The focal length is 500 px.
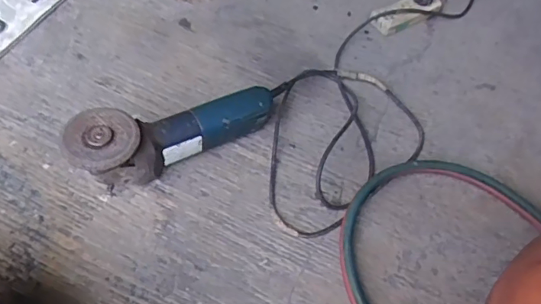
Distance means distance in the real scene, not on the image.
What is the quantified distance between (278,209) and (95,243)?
0.786 ft

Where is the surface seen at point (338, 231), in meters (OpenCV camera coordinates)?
(0.090, 0.106, 0.667)

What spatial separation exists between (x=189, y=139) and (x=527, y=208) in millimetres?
482

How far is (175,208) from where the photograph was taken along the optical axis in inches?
26.46

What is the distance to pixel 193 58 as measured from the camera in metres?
0.839

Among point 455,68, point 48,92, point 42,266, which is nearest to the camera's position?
point 42,266

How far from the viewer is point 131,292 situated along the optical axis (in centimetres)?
60.1

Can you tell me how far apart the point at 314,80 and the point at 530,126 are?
36.3 centimetres

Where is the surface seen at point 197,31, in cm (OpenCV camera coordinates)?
(-12.7, -21.0, 87.8)

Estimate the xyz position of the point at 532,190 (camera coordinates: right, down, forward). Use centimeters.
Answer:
(38.9, 5.7, 74.5)

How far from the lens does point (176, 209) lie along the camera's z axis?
0.672m

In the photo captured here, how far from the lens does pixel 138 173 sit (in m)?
0.644

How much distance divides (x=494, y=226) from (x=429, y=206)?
0.304 feet

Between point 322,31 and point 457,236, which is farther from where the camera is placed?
point 322,31

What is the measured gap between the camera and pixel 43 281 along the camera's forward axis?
601 millimetres

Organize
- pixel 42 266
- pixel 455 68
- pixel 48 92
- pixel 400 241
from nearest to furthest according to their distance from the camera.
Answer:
1. pixel 42 266
2. pixel 400 241
3. pixel 48 92
4. pixel 455 68

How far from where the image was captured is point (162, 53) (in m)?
0.838

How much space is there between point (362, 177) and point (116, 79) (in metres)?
0.413

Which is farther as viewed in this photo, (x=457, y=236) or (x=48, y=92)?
(x=48, y=92)

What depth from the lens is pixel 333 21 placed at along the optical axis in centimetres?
91.0

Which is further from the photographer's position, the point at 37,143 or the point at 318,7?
the point at 318,7

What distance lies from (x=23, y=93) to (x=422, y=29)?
0.697 meters

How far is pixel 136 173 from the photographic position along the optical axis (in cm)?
64.3
